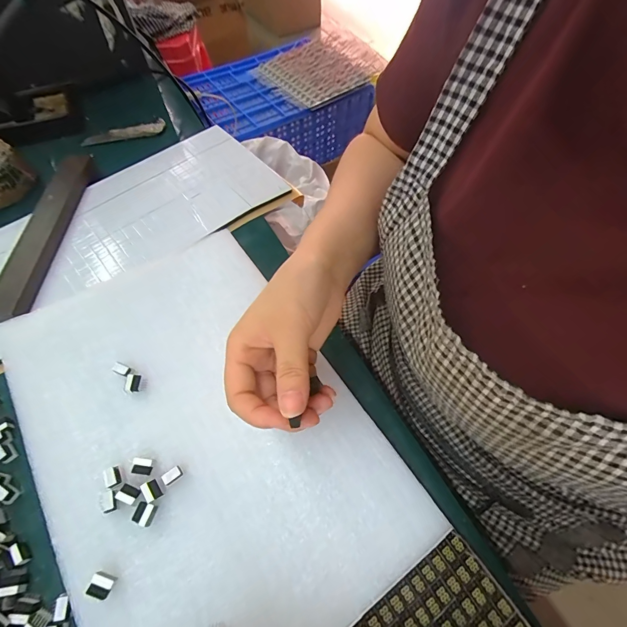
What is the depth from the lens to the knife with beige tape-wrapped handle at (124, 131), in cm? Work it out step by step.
Opposite edges: (81, 144), (166, 125)
Real span parallel to the image plane ≈ 11.1 cm
Apparent span = sqrt((166 - 81)^2 + (144 - 125)^2) = 87 px
Focal length ≈ 340 px
Depth = focal length * real span / apparent span = 340 * 11.1 / 87 = 43.4 cm
